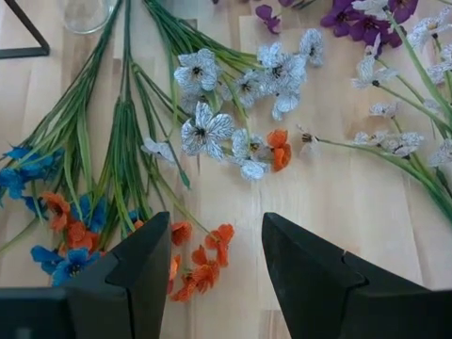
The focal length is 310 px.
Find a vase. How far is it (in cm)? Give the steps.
Position in the image: (86, 13)
Edges: (62, 16), (108, 16)
Apparent span = 108 - 62 = 46 px
True span ≈ 5.2 cm
Depth = focal length · true span / apparent span = 310 · 5.2 / 46 = 35.0 cm
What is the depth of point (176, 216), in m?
0.266
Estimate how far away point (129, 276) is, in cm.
6.3
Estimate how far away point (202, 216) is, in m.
0.265
